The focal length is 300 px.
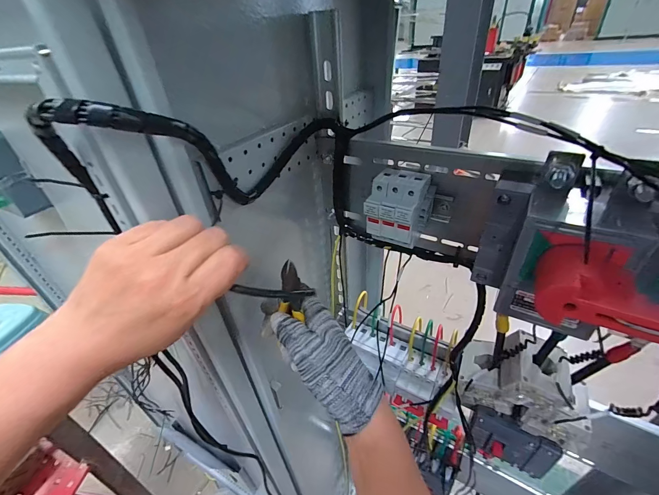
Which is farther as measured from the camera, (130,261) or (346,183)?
(346,183)

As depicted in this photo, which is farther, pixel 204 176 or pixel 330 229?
pixel 330 229

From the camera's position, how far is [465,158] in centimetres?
31.0

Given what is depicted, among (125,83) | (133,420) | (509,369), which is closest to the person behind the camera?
(125,83)

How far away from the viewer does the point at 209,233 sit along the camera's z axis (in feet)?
0.705

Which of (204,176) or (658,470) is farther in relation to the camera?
(658,470)

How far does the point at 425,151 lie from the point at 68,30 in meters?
0.299

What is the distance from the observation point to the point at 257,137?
307 mm

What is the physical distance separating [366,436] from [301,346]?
0.087 meters

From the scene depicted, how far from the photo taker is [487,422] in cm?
41.8

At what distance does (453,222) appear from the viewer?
1.179 feet

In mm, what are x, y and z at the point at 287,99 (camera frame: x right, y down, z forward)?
(-52, -183, 374)

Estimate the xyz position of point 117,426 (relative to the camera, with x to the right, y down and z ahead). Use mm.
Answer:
(-965, 814, 1376)

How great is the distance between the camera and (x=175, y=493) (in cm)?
119.1

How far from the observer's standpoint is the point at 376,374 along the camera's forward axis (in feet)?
1.598

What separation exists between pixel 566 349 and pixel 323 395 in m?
0.285

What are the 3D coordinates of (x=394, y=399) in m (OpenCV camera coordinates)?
(0.105, 0.246, 0.488)

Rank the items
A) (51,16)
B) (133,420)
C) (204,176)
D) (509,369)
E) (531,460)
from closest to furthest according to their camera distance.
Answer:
(51,16) → (204,176) → (509,369) → (531,460) → (133,420)

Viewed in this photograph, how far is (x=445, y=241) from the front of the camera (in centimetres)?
37.4

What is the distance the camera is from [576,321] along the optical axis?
256mm

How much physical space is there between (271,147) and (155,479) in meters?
1.492

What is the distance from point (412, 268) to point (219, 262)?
74.29 inches

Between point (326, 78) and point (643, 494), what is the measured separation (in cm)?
78.0
